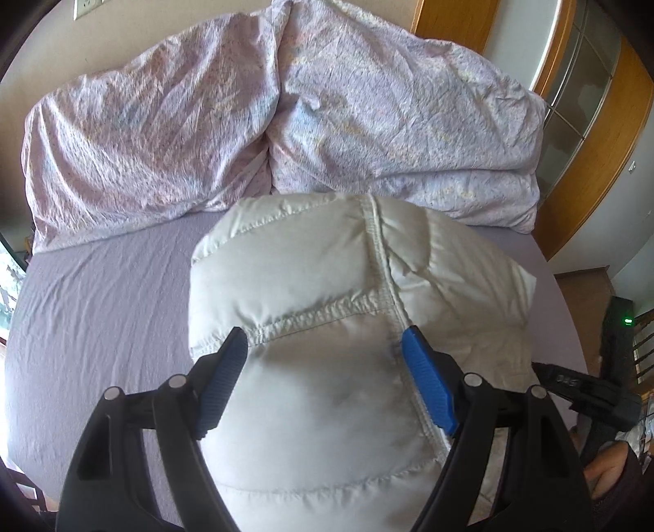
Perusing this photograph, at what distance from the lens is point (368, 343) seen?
12.3 cm

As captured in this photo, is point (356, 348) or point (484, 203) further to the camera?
point (484, 203)

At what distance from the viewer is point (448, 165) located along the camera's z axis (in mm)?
338

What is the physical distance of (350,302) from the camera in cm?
13.0

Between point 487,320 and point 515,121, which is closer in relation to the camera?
point 487,320

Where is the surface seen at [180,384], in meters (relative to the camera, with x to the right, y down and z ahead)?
(-0.050, 0.040, 0.069)

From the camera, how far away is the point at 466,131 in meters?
0.31

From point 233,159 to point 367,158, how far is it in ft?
0.62

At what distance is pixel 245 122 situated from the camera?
0.971 feet

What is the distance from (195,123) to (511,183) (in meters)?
0.55

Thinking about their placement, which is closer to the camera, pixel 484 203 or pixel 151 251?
pixel 151 251

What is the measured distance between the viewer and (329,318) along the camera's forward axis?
12.9cm

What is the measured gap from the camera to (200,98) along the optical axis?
0.26m

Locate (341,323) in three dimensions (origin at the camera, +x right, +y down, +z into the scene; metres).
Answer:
(0.008, 0.030, 0.128)

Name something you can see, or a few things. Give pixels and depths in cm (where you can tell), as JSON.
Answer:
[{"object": "crumpled pale floral duvet", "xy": [286, 123], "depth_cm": 31.6}, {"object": "wooden-framed glass door", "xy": [581, 102]}, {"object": "puffy white quilted jacket", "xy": [327, 287]}, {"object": "lilac bed sheet", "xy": [102, 311]}]

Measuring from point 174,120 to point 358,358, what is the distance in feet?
1.19

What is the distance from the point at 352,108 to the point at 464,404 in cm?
36.2

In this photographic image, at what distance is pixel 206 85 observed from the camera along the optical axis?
0.25m
